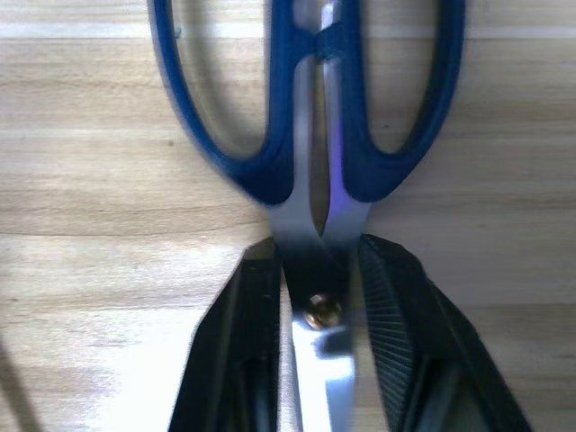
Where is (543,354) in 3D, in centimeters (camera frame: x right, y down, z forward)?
(8.3, 4.4, 11.2)

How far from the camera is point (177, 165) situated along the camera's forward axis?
104 millimetres

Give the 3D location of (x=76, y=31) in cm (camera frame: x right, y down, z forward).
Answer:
(-5.8, -5.1, 9.7)

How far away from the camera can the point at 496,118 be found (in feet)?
0.330

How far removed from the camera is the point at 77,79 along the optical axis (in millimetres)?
99

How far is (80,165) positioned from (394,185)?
0.089 m

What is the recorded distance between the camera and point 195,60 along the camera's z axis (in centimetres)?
9.5

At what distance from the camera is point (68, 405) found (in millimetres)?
112

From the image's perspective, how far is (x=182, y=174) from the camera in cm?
10.4

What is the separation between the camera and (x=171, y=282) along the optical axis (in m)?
0.110

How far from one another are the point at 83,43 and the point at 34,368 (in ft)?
0.328

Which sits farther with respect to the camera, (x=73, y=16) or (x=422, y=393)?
(x=73, y=16)

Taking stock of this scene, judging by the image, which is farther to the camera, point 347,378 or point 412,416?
point 347,378

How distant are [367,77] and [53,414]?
140 millimetres

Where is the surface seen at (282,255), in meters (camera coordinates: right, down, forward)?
(-0.001, 0.010, 0.094)

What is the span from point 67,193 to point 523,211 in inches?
5.48

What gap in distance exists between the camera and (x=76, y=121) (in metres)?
0.100

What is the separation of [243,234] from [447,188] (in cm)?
6.2

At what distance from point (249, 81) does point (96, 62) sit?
0.044 meters

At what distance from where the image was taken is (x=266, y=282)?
73 millimetres

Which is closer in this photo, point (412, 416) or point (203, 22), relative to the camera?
point (412, 416)
